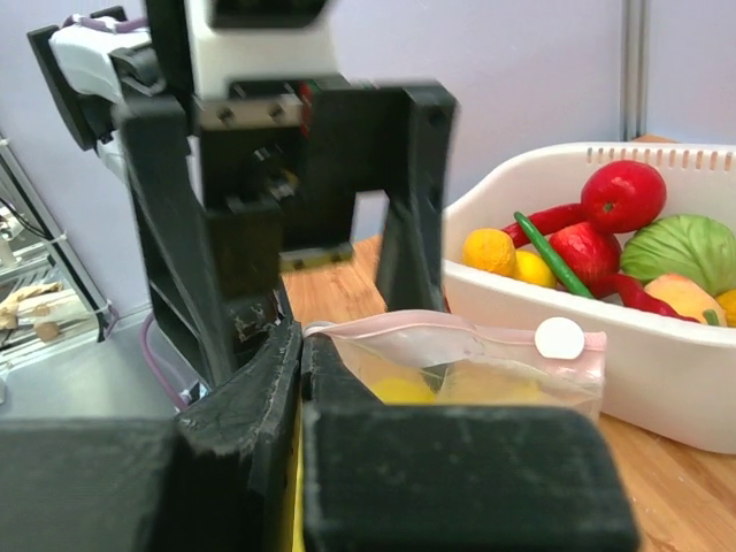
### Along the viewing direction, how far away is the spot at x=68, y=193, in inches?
That's 28.1 inches.

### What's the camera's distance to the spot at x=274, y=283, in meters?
That's 0.231 meters.

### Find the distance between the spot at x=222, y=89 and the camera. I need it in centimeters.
It's roughly 18.2 centimeters from the lens.

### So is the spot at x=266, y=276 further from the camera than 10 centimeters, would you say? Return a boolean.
True

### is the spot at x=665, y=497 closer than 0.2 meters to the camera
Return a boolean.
False

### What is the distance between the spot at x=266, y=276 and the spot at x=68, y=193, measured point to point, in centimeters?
Straight line: 64.9 centimeters.

